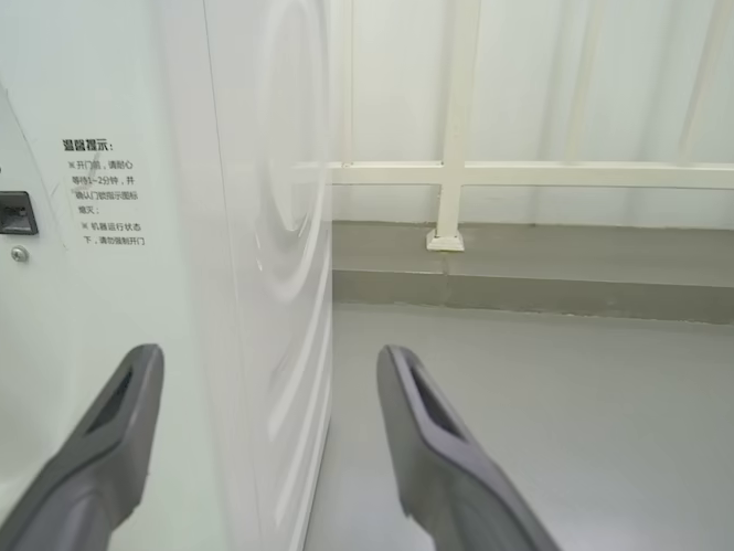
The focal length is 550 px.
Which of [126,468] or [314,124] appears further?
[314,124]

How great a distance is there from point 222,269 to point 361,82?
2.649 ft

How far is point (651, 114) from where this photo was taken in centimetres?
101.1

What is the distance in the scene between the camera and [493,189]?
1.13 meters

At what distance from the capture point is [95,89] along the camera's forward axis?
0.595ft

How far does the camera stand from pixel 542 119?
1022 millimetres

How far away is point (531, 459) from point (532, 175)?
1.607 ft

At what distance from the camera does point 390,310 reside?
3.327 ft

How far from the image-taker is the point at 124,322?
0.23 metres

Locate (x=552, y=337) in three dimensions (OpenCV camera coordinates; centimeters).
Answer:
(29.3, 10.0, 95.5)

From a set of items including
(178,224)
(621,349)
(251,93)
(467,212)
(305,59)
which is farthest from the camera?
(467,212)

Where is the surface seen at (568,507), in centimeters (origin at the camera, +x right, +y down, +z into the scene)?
(22.2, 26.1, 66.1)

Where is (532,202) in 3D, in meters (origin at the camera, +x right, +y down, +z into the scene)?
(0.314, -0.143, 1.138)

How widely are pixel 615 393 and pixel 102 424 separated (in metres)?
0.86

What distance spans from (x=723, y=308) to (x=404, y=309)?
503mm

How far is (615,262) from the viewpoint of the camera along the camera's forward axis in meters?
1.04

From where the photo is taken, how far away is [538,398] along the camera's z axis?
82.7cm

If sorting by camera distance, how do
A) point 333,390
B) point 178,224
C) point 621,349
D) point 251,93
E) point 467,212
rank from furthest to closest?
point 467,212 > point 621,349 > point 333,390 > point 251,93 > point 178,224

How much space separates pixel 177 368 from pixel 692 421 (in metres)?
0.77

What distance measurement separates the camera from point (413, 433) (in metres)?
0.09

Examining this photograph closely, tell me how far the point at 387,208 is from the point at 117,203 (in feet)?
3.03

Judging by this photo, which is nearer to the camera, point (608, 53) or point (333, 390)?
point (333, 390)

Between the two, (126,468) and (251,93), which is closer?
(126,468)
